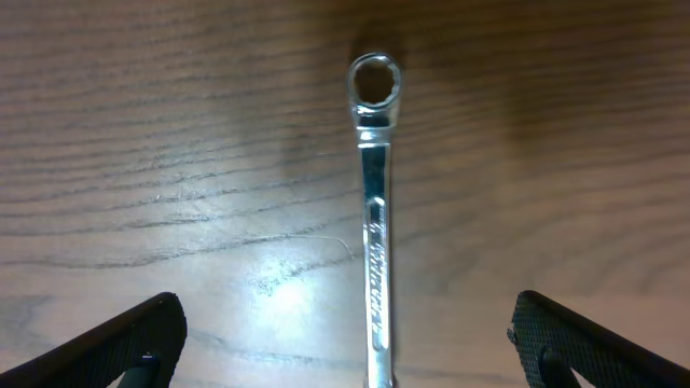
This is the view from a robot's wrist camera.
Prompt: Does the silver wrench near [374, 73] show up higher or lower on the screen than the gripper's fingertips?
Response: higher

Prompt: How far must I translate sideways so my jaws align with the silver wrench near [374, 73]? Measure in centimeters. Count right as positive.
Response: +1.1

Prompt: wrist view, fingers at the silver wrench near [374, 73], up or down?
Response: up

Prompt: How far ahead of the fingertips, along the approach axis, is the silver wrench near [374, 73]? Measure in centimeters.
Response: 5.3

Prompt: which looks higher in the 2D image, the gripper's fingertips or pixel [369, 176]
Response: pixel [369, 176]

